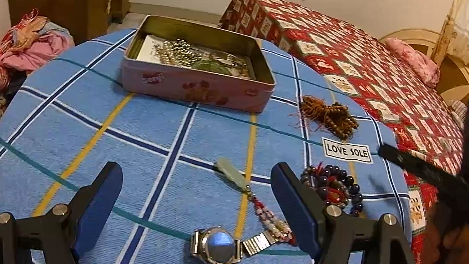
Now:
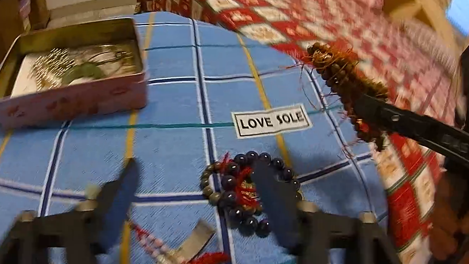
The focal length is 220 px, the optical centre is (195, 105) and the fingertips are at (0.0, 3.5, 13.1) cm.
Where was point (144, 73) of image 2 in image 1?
[273, 85]
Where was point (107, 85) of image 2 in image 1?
[243, 85]
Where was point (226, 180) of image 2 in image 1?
[319, 180]
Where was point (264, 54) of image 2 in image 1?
[345, 101]
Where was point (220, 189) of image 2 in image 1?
[314, 186]
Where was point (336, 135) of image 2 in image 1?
[388, 174]
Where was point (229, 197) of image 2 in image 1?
[323, 191]
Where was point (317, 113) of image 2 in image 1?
[377, 155]
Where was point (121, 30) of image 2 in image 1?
[237, 45]
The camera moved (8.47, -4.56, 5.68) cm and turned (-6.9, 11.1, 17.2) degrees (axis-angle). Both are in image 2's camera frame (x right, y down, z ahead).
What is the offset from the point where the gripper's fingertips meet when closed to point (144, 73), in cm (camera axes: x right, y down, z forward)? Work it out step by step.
Match in image 1: (273, 85)
Lens distortion: too large to triangulate
Depth ≈ 21.9 cm
Right of the camera ≈ -5.3 cm
Down from the camera ≈ -3.3 cm
Offset = (right, down, depth) − fingertips = (-5.3, -3.3, 21.9) − (0.0, 3.5, 13.1) = (-5.3, -6.8, 8.8) cm
Between the fingers? no
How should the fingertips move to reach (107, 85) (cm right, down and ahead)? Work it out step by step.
Match in image 1: (243, 85)
Lens distortion: too large to triangulate
Depth ≈ 20.9 cm
Right of the camera ≈ -8.9 cm
Down from the camera ≈ -2.0 cm
Offset = (right, down, depth) − fingertips = (-8.9, -2.0, 20.9) − (0.0, 3.5, 13.1) = (-8.9, -5.5, 7.8) cm
Between the fingers? no
